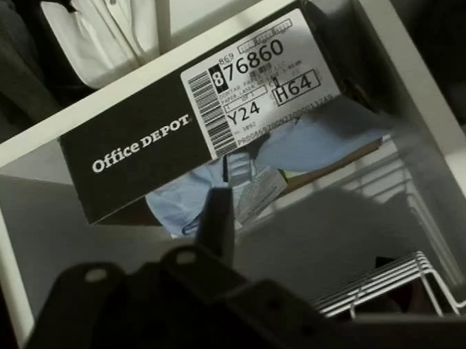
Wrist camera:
**how long is the white printed label located at (265, 79)
In centimeters, please.**
10.1 cm

